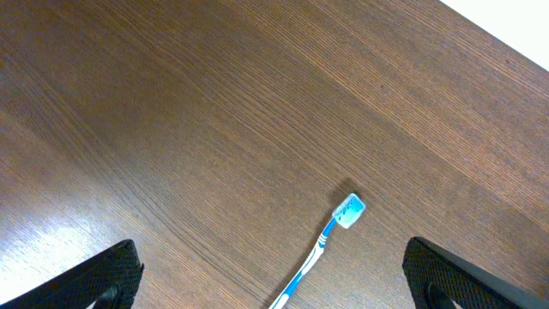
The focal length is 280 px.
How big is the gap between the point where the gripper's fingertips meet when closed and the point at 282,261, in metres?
0.259

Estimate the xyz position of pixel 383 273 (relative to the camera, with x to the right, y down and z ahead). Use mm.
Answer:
(127, 140, 328)

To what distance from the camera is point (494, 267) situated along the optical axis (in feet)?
1.048

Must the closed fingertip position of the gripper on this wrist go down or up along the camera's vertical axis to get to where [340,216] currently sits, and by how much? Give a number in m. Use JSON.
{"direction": "down", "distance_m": 0.037}

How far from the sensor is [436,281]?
78 mm

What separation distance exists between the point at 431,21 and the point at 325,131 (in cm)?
18.3

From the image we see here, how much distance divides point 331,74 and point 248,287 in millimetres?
279

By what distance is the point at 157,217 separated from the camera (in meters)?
0.347

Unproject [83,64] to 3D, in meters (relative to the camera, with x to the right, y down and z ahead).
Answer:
(-0.249, -0.118, 0.358)

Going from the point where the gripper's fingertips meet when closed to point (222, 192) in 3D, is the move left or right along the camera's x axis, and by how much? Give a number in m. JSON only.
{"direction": "left", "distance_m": 0.064}

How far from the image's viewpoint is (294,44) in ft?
1.118

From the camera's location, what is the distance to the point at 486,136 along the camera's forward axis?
323mm

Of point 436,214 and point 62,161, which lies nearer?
point 436,214

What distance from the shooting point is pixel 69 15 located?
0.361m

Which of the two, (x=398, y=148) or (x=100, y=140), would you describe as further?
(x=100, y=140)

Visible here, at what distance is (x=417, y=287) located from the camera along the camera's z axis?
88mm

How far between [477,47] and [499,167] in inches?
5.66

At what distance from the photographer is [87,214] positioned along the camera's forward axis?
0.354 m

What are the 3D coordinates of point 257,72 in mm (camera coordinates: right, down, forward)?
(-22, -102, 343)

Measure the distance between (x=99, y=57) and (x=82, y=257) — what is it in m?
0.258

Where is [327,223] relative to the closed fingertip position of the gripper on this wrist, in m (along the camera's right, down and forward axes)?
(0.063, 0.048, 0.237)

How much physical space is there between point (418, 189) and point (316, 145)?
0.426ft

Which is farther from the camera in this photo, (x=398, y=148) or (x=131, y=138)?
(x=131, y=138)

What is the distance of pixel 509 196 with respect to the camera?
32.0 cm

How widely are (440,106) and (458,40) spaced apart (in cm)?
8.1
